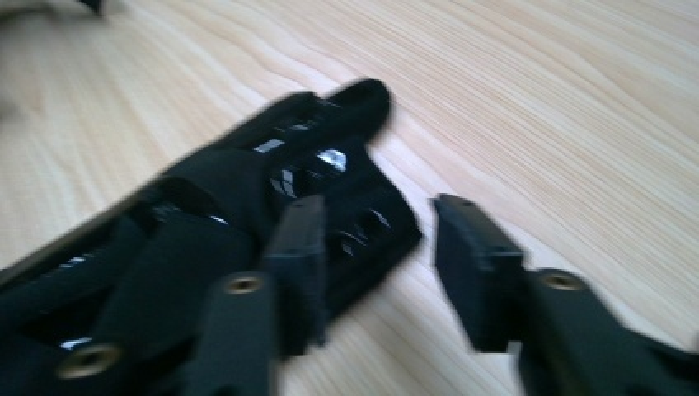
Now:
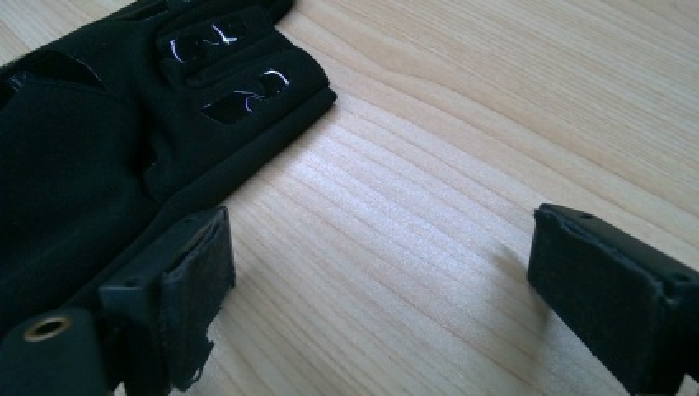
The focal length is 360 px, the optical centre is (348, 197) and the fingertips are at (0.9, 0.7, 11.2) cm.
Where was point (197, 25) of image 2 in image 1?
[304, 155]
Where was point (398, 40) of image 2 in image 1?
[487, 174]
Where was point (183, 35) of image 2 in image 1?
[292, 166]
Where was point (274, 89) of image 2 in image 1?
[371, 231]
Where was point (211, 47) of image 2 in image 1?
[317, 178]
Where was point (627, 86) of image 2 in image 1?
out of view
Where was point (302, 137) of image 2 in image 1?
[390, 275]
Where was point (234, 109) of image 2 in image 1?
[334, 250]
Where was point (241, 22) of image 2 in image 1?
[343, 153]
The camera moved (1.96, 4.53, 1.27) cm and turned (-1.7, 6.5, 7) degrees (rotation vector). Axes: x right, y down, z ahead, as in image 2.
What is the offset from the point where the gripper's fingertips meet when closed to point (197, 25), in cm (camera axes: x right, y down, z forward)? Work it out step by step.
Same point in image 1: (304, 155)
Lens distortion: small
With the camera's turn undone = (304, 155) rotated by (1.7, -6.5, -7) degrees = (256, 151)
Disparity in y = 151 − 25 = 126 px
Pixels from centre = 151 − 197 = -46 px
Depth = (focal length × move down − pixels from centre × move ahead) / disparity = (360 × 4.53 − (-46) × 1.27) / 126 = (1630.8 − (-58.42)) / 126 = 1689.22 / 126 = 13.4 cm
Right of the camera = (x − centre x) × depth / focal length = (197 − 348) × 13.4 / 360 = -5.6 cm
Down from the camera = (y − centre y) × depth / focal length = (25 − 197) × 13.4 / 360 = -6.4 cm
Offset = (right, down, depth) − fingertips = (-5.6, -6.4, 13.4) − (0.9, 0.7, 11.2) = (-6.5, -7.1, 2.2) cm
Between the fingers? no
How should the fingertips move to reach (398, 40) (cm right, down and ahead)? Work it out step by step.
Same point in image 1: (487, 174)
Lens distortion: small
With the camera's turn undone = (487, 174) rotated by (1.7, -6.5, -7) degrees = (438, 150)
Disparity in y = 150 − 40 = 110 px
Pixels from centre = 150 − 197 = -47 px
Depth = (focal length × move down − pixels from centre × move ahead) / disparity = (360 × 4.53 − (-47) × 1.27) / 110 = (1630.8 − (-59.69)) / 110 = 1690.49 / 110 = 15.4 cm
Right of the camera = (x − centre x) × depth / focal length = (398 − 348) × 15.4 / 360 = 2.1 cm
Down from the camera = (y − centre y) × depth / focal length = (40 − 197) × 15.4 / 360 = -6.7 cm
Offset = (right, down, depth) − fingertips = (2.1, -6.7, 15.4) − (0.9, 0.7, 11.2) = (1.2, -7.4, 4.2) cm
Between the fingers? no
